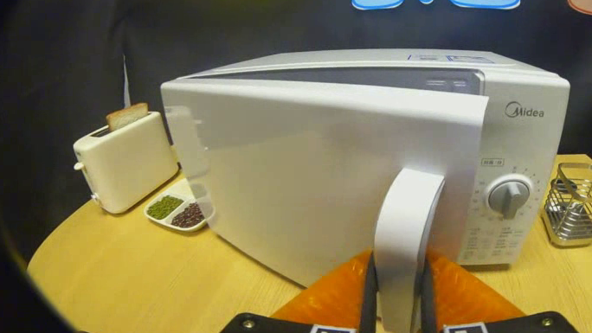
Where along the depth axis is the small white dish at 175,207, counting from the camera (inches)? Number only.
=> 19.2
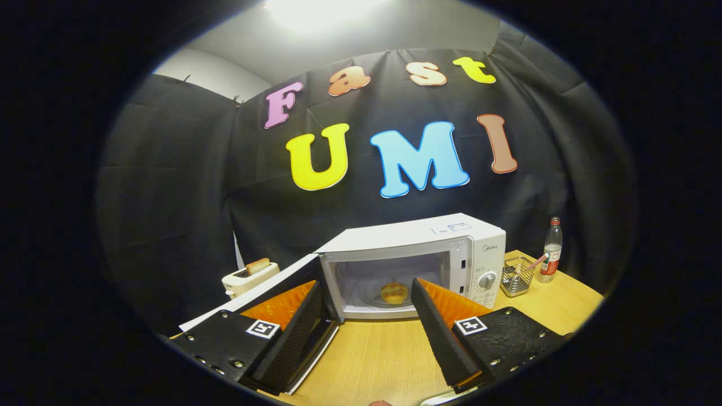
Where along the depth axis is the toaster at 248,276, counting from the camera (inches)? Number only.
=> 16.5
